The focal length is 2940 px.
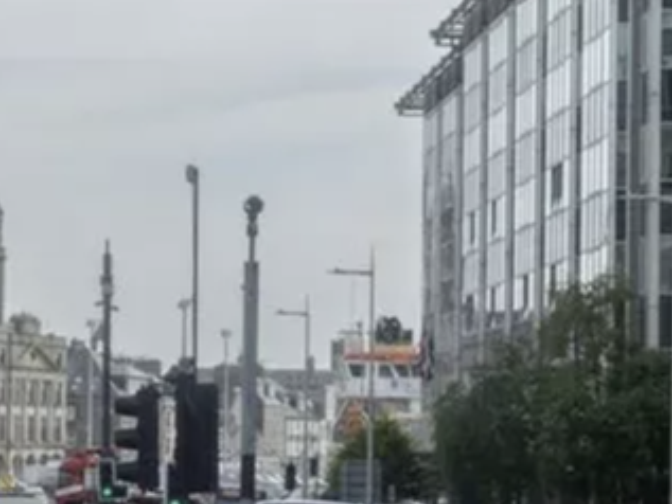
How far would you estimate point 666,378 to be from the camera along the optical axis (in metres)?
77.7

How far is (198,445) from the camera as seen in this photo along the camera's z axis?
93.1 ft

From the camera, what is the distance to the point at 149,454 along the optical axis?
3028 cm

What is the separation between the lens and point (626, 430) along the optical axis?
250 ft

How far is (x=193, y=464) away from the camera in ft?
93.9

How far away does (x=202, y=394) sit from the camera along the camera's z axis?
28.6 metres

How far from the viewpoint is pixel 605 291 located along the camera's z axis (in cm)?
7978
